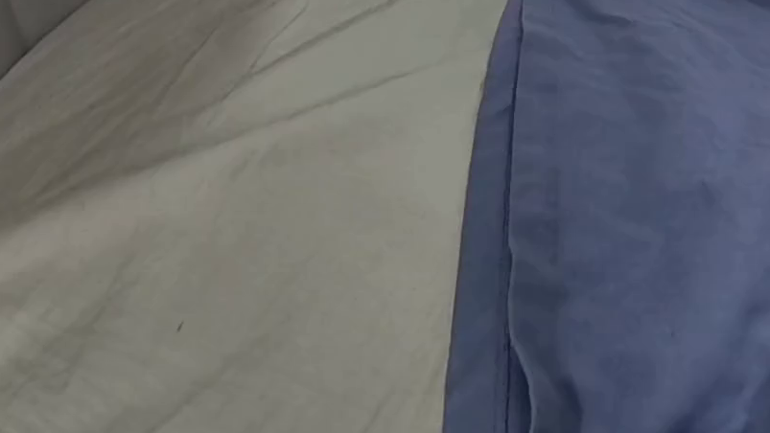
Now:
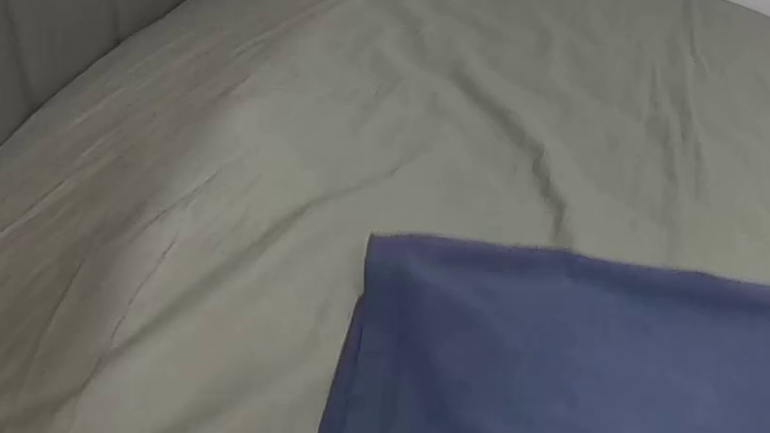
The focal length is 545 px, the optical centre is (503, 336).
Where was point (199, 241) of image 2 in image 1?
[331, 5]
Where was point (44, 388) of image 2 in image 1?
[184, 101]
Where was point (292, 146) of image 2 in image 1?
out of view
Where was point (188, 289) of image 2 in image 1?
[325, 31]
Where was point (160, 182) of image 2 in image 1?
out of view
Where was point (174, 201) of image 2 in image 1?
out of view
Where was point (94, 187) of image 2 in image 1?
out of view
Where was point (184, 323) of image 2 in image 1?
[325, 49]
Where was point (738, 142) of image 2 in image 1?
out of view
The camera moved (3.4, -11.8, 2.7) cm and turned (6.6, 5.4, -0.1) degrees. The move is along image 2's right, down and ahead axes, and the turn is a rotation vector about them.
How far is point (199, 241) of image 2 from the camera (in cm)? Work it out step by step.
Same point in image 1: (331, 5)
Lens distortion: too large to triangulate
Depth by eye ≈ 26.9 cm
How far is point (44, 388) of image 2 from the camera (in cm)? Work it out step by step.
Same point in image 1: (184, 101)
Lens distortion: too large to triangulate
Depth by eye ≈ 19.9 cm
